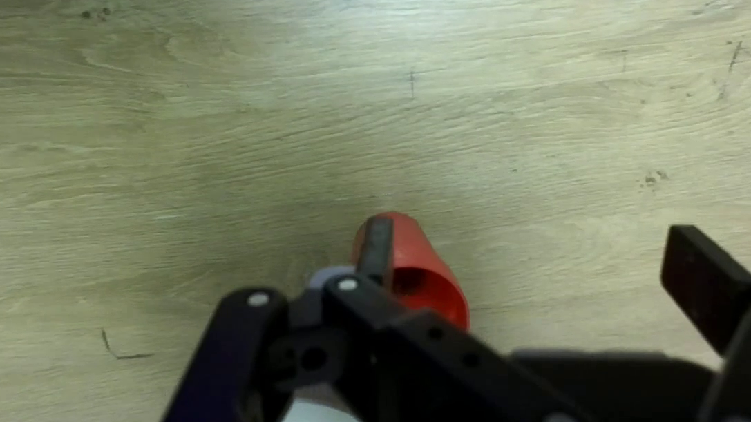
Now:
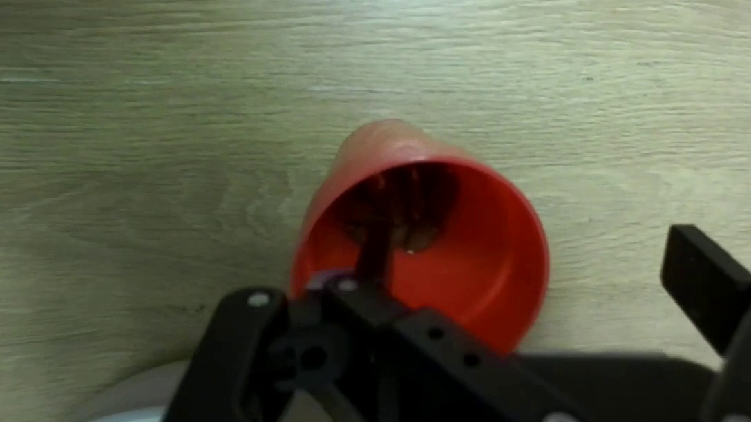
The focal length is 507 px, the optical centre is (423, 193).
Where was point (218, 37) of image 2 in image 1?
[277, 178]
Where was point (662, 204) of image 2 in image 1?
[579, 242]
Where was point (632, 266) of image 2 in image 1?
[565, 285]
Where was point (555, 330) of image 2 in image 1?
[515, 333]
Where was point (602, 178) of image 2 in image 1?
[534, 231]
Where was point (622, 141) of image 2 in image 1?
[543, 206]
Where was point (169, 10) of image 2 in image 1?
[247, 166]
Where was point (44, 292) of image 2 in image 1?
[186, 338]
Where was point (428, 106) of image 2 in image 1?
[410, 200]
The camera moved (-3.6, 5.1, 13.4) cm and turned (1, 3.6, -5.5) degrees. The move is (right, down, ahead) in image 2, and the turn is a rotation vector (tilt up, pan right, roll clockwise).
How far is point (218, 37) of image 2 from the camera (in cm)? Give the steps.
Match in image 1: (277, 178)
Lens distortion: small
Corrected for the turn = (277, 178) rotated by (-1, -3.6, 5.5) degrees = (244, 171)
Disparity in y = 171 - 37 = 134 px
Pixels from centre = 171 - 193 = -22 px
Depth = (focal length × move down - pixels from centre × move ahead) / disparity = (507 × 5.1 - (-22) × 13.4) / 134 = (2585.7 - (-294.8)) / 134 = 2880.5 / 134 = 21.5 cm
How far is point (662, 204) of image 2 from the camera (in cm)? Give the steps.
Match in image 1: (579, 242)
Lens distortion: small
Corrected for the turn = (579, 242) rotated by (-1, -3.6, 5.5) degrees = (539, 263)
Disparity in x = 539 - 662 = -123 px
Pixels from centre = 539 - 423 = 116 px
Depth = (focal length × move right - pixels from centre × move ahead) / disparity = (507 × (-3.6) - 116 × 13.4) / (-123) = (-1825.2 - 1554.4) / (-123) = -3379.6 / (-123) = 27.5 cm
